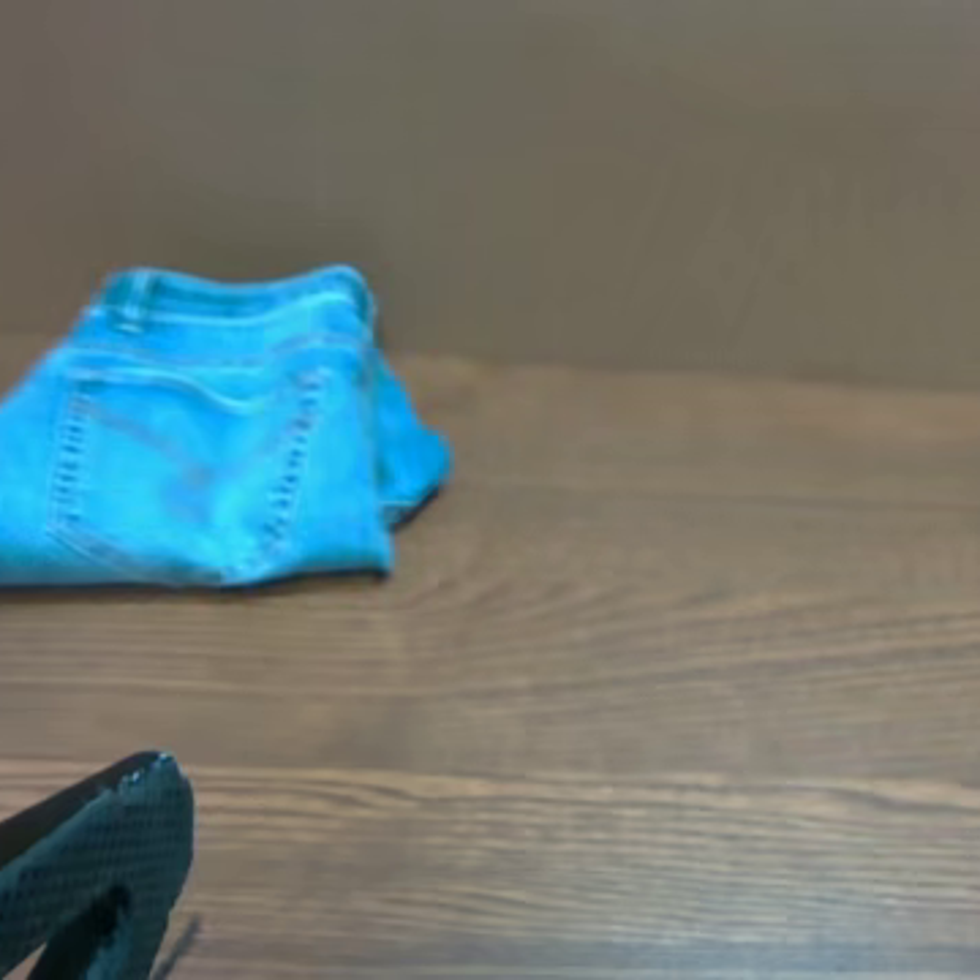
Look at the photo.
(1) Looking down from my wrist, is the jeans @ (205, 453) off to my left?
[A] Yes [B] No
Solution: A
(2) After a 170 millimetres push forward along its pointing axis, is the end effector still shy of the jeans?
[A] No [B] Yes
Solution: B
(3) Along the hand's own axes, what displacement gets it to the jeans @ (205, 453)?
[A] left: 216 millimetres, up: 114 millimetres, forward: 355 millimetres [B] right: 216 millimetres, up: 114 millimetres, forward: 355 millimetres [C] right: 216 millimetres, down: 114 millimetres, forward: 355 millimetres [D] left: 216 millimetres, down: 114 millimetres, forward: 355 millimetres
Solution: D
